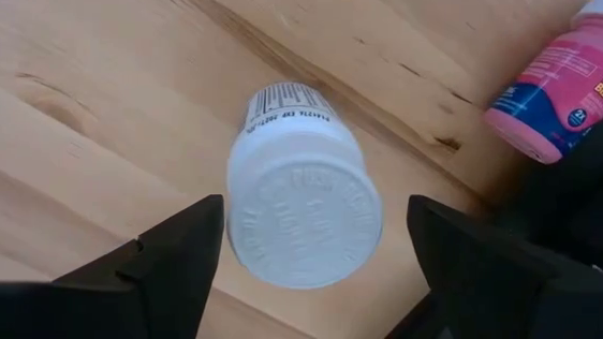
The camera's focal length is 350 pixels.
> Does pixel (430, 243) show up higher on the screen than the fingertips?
No
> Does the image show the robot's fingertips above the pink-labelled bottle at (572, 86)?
No
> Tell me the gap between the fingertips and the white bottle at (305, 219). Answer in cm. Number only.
1.9
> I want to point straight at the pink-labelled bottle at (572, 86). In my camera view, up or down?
up
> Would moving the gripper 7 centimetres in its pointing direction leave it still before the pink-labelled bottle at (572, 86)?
No
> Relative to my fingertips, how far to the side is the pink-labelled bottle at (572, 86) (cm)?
right by 11.2
